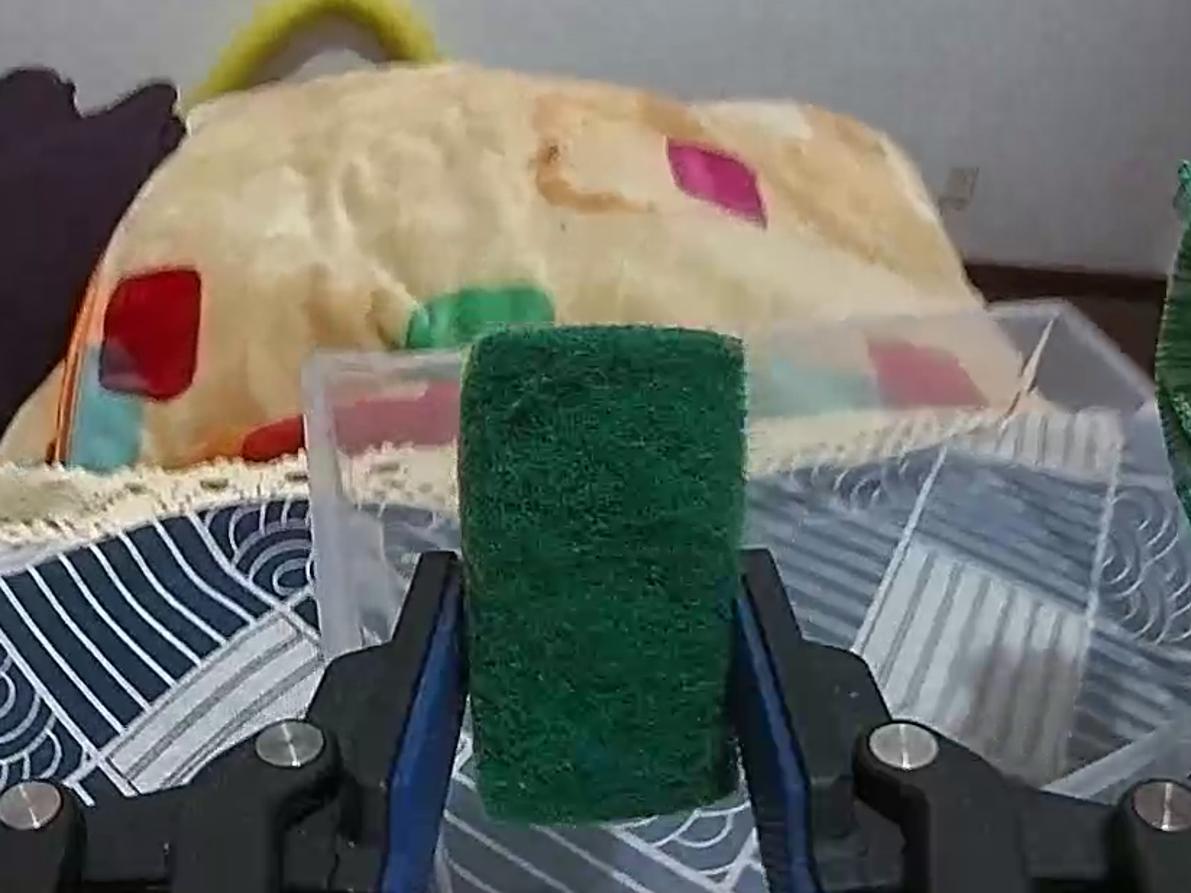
Of the two, the beige blanket near (442, 204) and the green scouring sponge near (602, 440), the farther is the beige blanket.
The width of the green scouring sponge near (602, 440) is 32mm.
A string stretched from the green scouring sponge near (602, 440) to the beige blanket near (442, 204) would measure 541mm.
